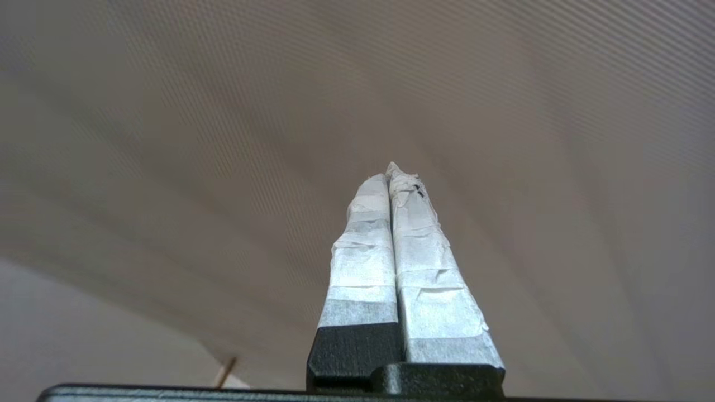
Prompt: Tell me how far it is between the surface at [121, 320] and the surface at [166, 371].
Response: 0.226 m

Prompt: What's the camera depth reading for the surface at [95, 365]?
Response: 0.984 m

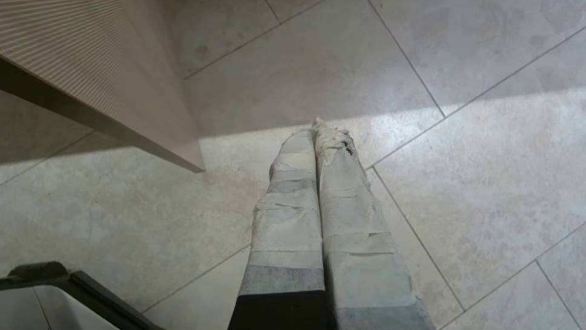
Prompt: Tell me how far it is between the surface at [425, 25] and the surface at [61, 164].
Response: 0.796 m

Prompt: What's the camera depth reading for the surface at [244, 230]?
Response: 0.750 m

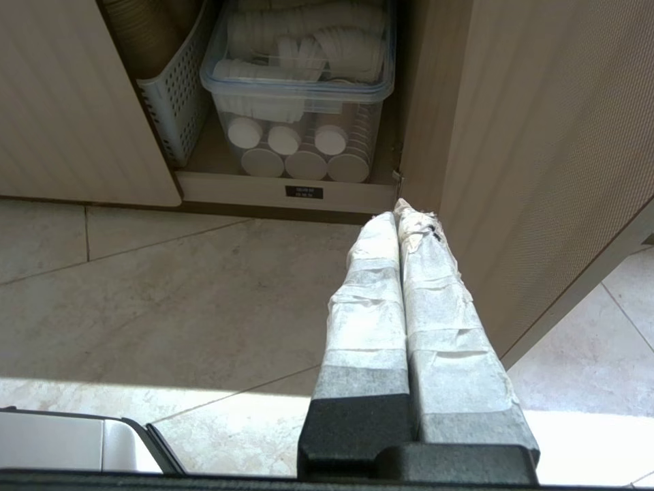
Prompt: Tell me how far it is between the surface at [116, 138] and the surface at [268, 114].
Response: 0.251 m

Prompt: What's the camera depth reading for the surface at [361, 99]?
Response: 0.675 m

